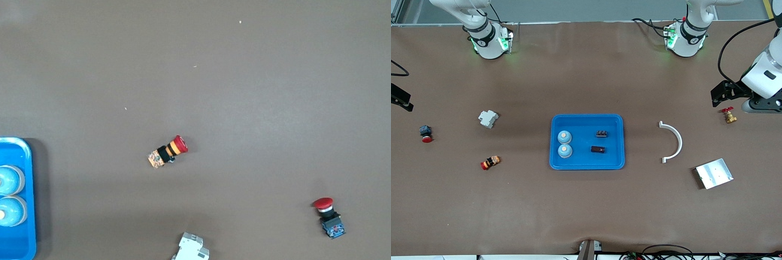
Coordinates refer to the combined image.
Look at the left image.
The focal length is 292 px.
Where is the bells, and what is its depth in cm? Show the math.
Pixel: (6, 180)
Edge pixels: (5, 165), (5, 195)
Size in the image = 195 − 165 = 30 px
Real size ≈ 6.1 cm
Depth = focal length × real size / size in the image = 292 × 6.1 / 30 = 59.4 cm
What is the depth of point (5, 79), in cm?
59.8
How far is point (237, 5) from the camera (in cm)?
58.5
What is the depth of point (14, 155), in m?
0.60
